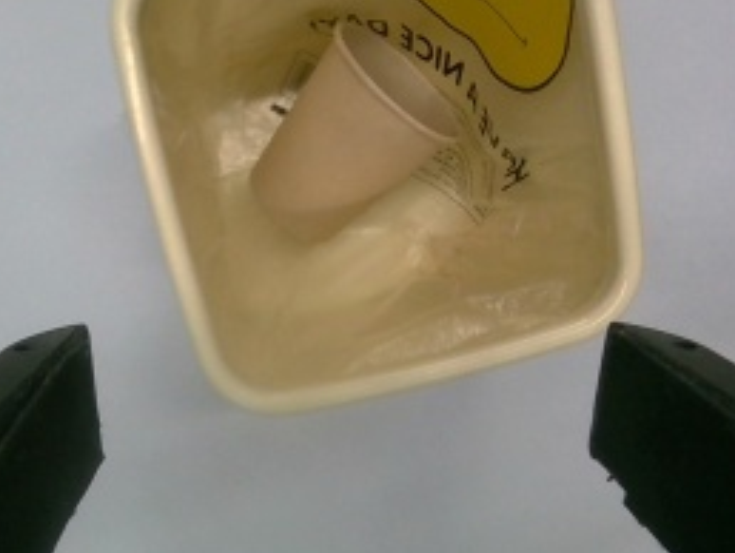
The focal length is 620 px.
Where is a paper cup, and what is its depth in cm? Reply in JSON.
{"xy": [371, 123], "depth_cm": 24.9}
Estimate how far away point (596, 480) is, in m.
0.383
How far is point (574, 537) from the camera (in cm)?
38.9
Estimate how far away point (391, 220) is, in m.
0.334
